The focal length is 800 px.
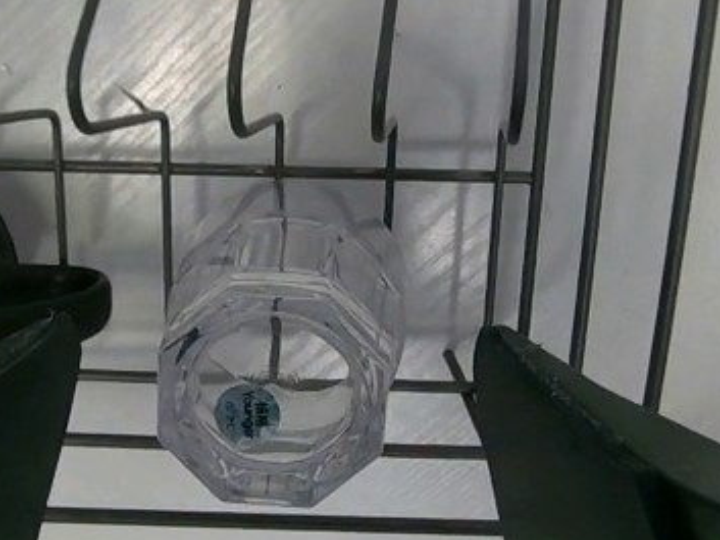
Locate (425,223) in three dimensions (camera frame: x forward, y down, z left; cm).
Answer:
(24.6, -1.4, -2.0)

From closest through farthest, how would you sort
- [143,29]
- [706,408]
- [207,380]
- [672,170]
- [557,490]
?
[557,490]
[207,380]
[143,29]
[672,170]
[706,408]

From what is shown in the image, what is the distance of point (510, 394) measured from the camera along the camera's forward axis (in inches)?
5.11

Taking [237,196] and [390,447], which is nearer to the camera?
[237,196]

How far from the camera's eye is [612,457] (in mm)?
89

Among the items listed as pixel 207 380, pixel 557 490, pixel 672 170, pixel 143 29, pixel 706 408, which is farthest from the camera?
pixel 706 408

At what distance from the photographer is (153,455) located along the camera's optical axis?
0.261m

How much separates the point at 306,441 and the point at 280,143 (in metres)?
0.104

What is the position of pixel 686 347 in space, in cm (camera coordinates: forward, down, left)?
(26.2, 2.4, -10.4)

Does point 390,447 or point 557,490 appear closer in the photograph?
point 557,490

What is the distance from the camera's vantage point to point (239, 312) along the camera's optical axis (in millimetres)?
159

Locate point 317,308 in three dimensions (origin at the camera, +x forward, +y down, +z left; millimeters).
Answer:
(161, 8, 9)

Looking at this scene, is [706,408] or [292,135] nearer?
[292,135]

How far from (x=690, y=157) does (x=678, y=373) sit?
0.228 ft

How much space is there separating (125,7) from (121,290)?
85 millimetres

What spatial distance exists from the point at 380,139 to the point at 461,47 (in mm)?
36

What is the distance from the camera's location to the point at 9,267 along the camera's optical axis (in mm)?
204

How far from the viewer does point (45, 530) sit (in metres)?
0.266

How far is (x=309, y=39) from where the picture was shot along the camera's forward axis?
0.230 m

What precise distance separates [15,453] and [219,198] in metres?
0.131

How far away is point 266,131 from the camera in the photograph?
0.236 m

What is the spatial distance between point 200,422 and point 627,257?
0.502ft

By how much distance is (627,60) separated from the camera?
0.781ft
